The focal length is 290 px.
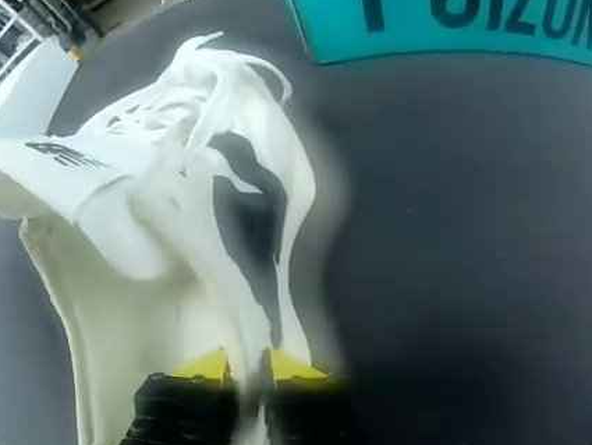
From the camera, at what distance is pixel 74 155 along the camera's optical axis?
5.9 cm

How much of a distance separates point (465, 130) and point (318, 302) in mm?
157

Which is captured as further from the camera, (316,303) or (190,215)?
(316,303)

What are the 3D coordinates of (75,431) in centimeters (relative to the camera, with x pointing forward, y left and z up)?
(14.8, 18.0, -17.8)

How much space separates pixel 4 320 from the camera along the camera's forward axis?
8.30 inches

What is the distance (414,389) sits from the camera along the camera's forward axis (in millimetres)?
130

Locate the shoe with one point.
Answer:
(166,267)

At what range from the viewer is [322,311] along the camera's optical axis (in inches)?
6.16

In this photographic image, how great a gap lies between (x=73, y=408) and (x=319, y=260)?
23.9cm

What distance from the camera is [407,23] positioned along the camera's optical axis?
0.184m

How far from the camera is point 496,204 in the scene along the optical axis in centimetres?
15.6

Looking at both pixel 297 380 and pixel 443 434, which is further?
pixel 443 434

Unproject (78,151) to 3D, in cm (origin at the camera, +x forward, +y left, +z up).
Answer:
(6.2, 5.7, 2.1)

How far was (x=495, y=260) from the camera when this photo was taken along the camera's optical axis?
14.5cm

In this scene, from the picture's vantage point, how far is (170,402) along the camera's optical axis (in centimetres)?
6.1

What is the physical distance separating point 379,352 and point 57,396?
271mm

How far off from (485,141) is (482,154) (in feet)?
0.041

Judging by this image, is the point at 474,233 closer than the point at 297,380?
No
